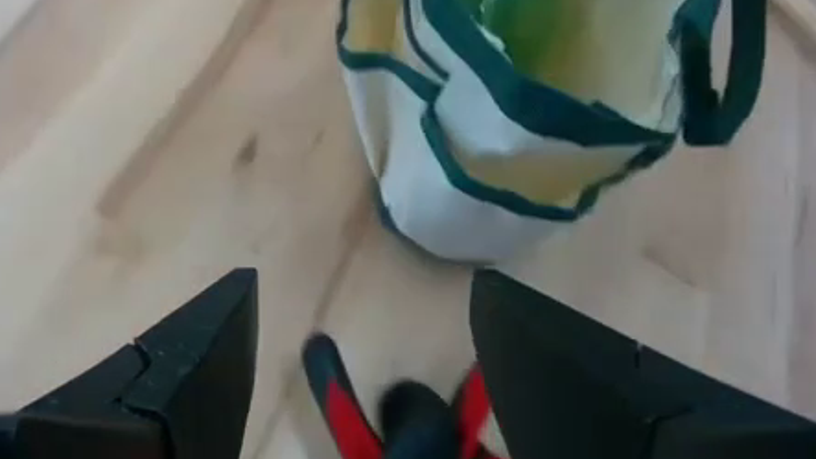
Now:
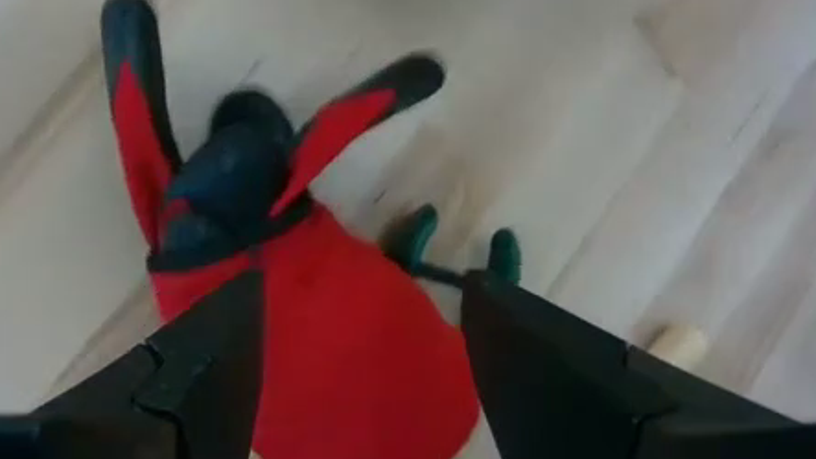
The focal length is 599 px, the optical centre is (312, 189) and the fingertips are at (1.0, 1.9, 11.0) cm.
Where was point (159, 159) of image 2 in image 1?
[374, 438]
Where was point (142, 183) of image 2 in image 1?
out of view
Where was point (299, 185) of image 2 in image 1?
[473, 441]
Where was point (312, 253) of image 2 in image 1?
out of view
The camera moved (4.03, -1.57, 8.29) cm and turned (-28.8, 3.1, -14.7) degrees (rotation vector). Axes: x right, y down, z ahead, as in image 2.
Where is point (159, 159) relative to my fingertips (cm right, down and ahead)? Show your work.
Match in image 1: (374, 438)
Lens distortion: small
Without the rotation = (374, 438) rotated by (28.8, -3.1, 14.7) degrees = (315, 129)
Disparity in x = 315 − 159 = 156 px
Pixels from centre = 315 − 312 = 3 px
Depth = (focal length × move right − pixels from centre × move ahead) / disparity = (599 × 4.03 − 3 × 8.29) / 156 = (2413.97 − 24.87) / 156 = 2389.1 / 156 = 15.3 cm
Right of the camera = (x − centre x) × depth / focal length = (159 − 312) × 15.3 / 599 = -3.9 cm
Down from the camera = (y − centre y) × depth / focal length = (159 − 189) × 15.3 / 599 = -0.8 cm
From the fingertips = (right, down, depth) − fingertips = (-3.9, -0.8, 15.3) − (1.0, 1.9, 11.0) = (-4.9, -2.7, 4.3) cm
Between the fingers? no
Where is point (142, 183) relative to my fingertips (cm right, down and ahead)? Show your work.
Match in image 1: out of view, so can't triangulate
Depth by eye ≈ 16.0 cm
Right of the camera = (x − centre x) × depth / focal length = (142 − 312) × 16.0 / 599 = -4.5 cm
Down from the camera = (y − centre y) × depth / focal length = (183 − 189) × 16.0 / 599 = -0.2 cm
From the fingertips = (right, down, depth) − fingertips = (-4.5, -0.2, 16.0) − (1.0, 1.9, 11.0) = (-5.5, -2.1, 5.0) cm
Between the fingers? no
